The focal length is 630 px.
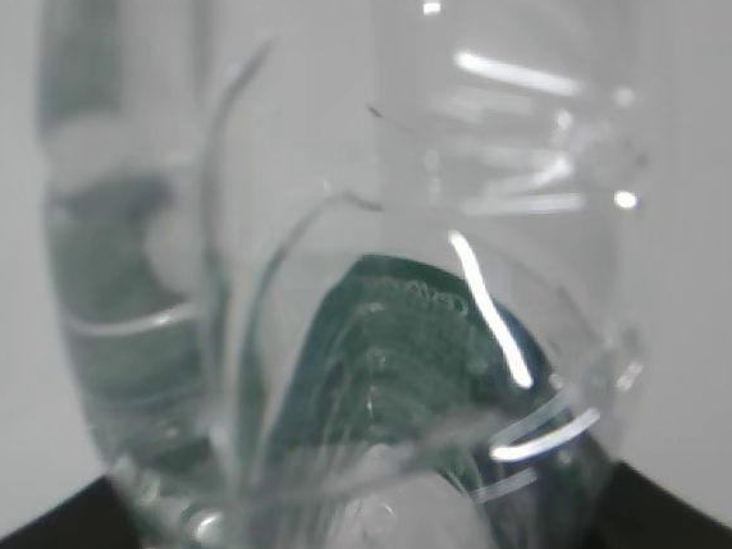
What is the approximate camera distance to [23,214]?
312mm

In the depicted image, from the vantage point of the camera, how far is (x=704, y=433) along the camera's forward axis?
0.952 ft

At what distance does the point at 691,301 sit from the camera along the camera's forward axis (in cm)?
29.7

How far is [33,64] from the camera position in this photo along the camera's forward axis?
308 millimetres

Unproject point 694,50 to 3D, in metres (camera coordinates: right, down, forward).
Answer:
(0.165, -0.113, 0.316)

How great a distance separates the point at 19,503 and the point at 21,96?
0.21 m

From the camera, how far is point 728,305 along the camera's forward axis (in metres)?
0.29

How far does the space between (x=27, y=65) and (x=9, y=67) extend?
0.040 feet

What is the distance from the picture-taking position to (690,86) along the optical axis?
0.31 metres

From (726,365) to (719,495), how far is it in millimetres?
58

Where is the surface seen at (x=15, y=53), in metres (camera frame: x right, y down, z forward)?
(-0.164, -0.104, 0.295)

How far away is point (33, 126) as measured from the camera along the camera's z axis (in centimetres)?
31.2

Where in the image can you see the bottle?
(341, 230)

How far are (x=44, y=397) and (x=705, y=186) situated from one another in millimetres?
353

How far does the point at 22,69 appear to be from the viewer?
301 mm
